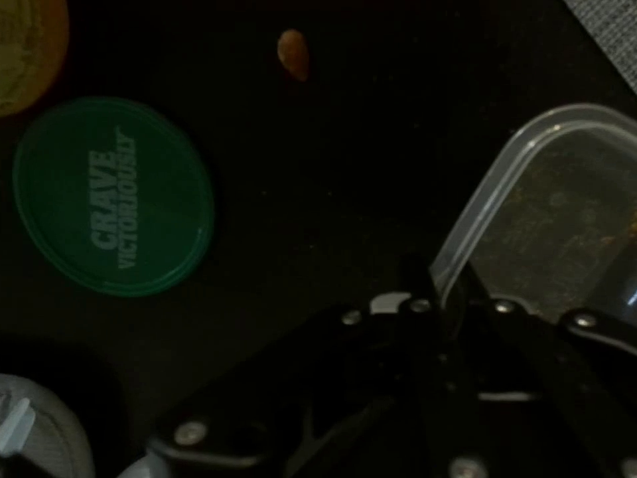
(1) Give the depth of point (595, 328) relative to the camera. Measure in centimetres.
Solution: 11.6 cm
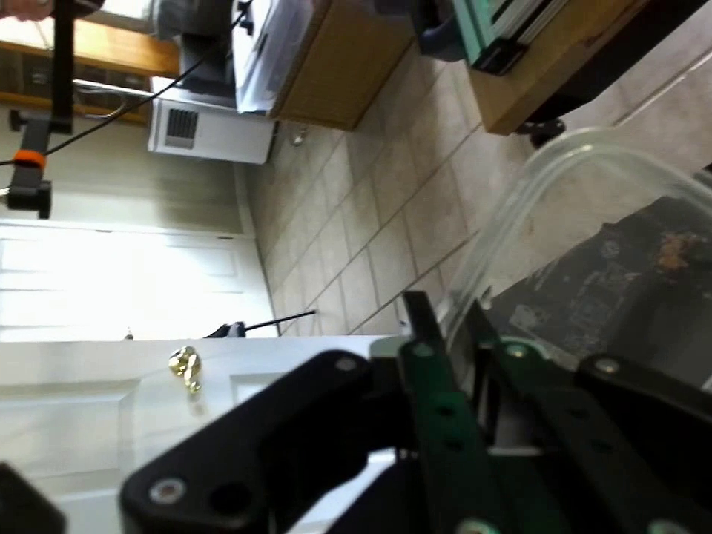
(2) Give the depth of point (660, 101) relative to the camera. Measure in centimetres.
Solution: 122.9 cm
